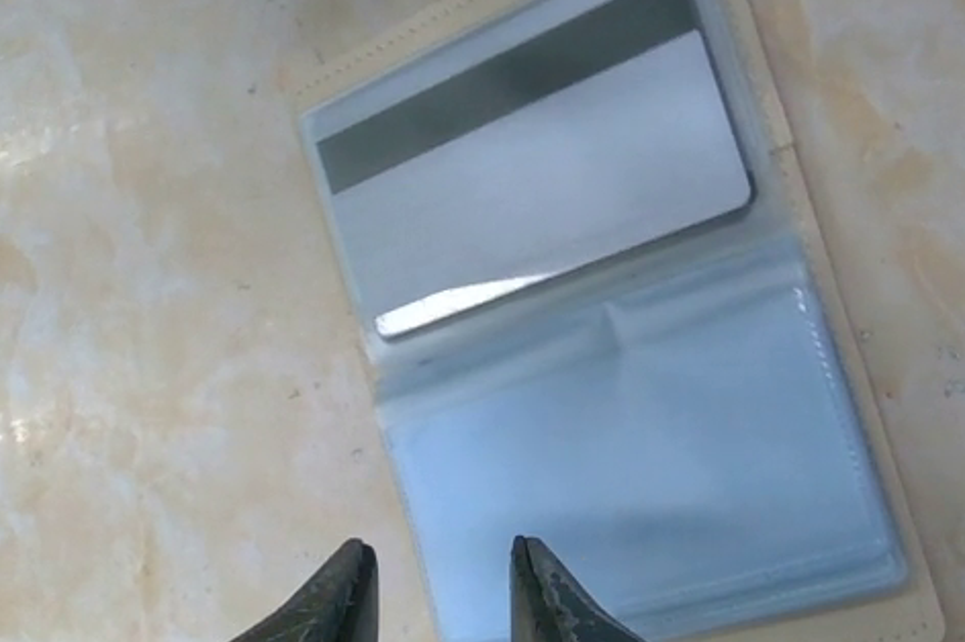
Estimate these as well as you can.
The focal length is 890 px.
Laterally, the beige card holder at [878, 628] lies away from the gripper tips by nine centimetres to the right.
